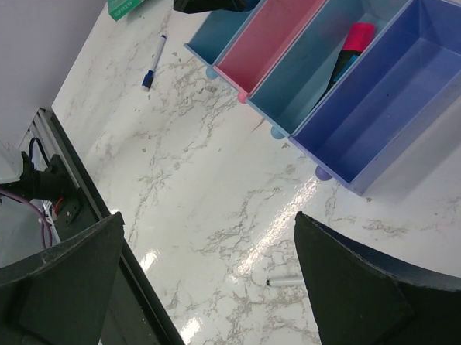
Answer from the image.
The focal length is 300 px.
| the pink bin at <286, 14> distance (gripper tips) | 34.4 centimeters. |
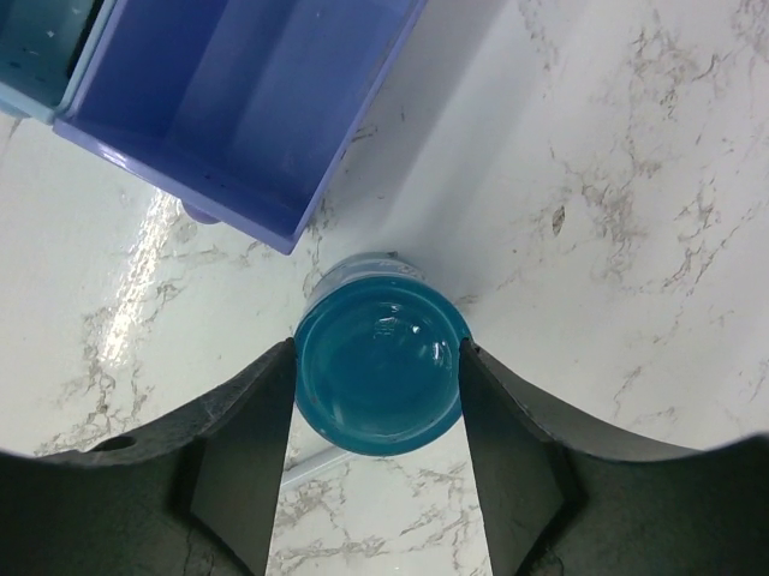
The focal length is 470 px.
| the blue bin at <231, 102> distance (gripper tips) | 13.0 centimeters. |
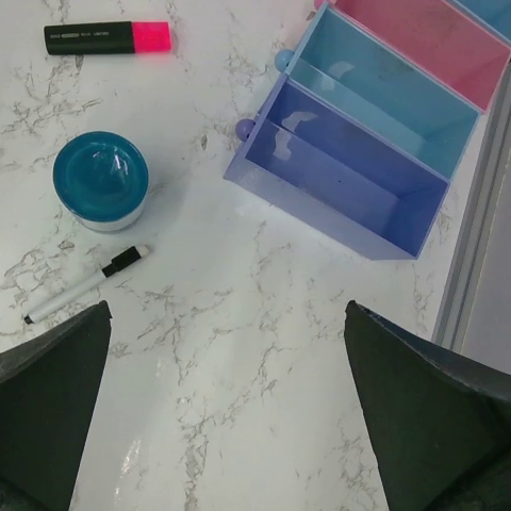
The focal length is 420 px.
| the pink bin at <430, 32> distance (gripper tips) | 38.8 centimeters. |
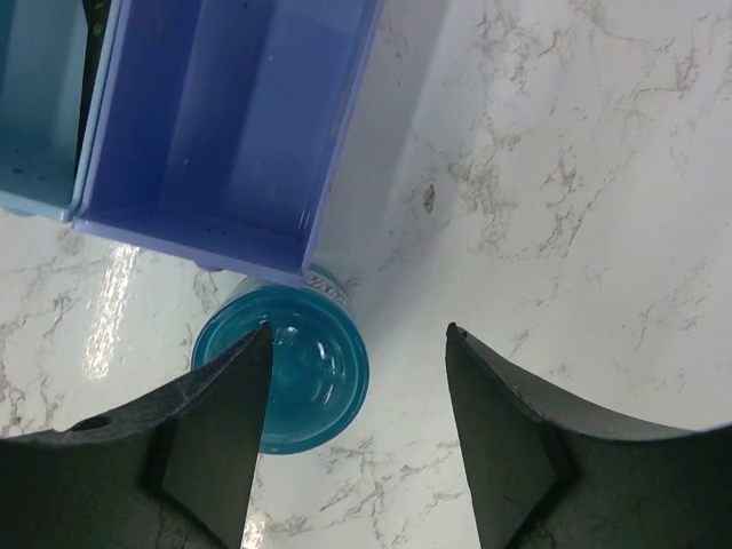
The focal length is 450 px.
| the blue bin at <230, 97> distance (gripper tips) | 13.0 centimeters. |
